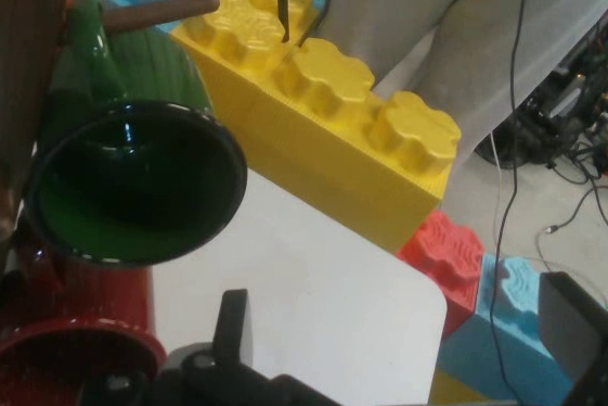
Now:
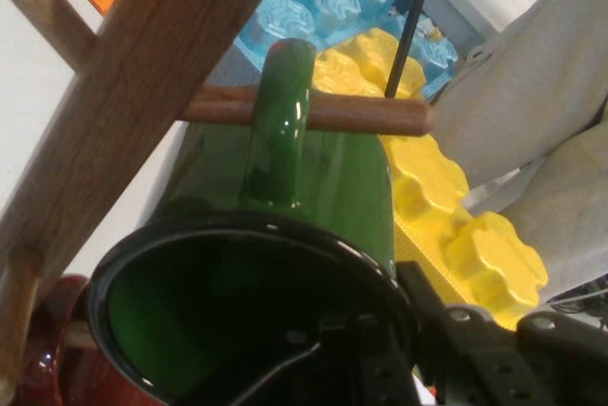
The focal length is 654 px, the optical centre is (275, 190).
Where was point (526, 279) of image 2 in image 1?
[441, 137]
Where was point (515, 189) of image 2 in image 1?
[418, 66]
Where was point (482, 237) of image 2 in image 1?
[395, 113]
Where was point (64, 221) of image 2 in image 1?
[14, 139]
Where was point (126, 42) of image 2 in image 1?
[9, 4]
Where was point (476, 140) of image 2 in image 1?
[371, 33]
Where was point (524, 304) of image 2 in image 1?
[444, 159]
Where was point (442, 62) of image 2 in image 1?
out of view
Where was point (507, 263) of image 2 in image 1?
[422, 129]
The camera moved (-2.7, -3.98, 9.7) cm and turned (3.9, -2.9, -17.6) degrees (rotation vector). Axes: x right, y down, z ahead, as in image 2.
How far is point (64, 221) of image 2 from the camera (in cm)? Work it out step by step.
In image 1: (14, 139)
Lens distortion: small
Corrected for the turn = (14, 139) rotated by (-3.9, 2.9, 17.6) degrees = (73, 114)
Shift in y = 114 - 221 = -107 px
Pixels from centre = 114 - 190 = -76 px
Depth = (focal length * move down - pixels from centre * move ahead) / shift = (654 * (-3.98) - (-76) * 9.7) / (-107) = (-2602.92 - (-737.2)) / (-107) = -1865.72 / (-107) = 17.4 cm
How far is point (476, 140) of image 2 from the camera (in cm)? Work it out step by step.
In image 1: (371, 33)
Lens distortion: small
Corrected for the turn = (371, 33) rotated by (-3.9, 2.9, 17.6) degrees = (440, 118)
Shift in x = 440 - 476 = -36 px
Pixels from centre = 440 - 275 = 165 px
Depth = (focal length * move right - pixels from centre * move ahead) / shift = (654 * (-2.7) - 165 * 9.7) / (-36) = (-1765.8 - 1600.5) / (-36) = -3366.3 / (-36) = 93.5 cm
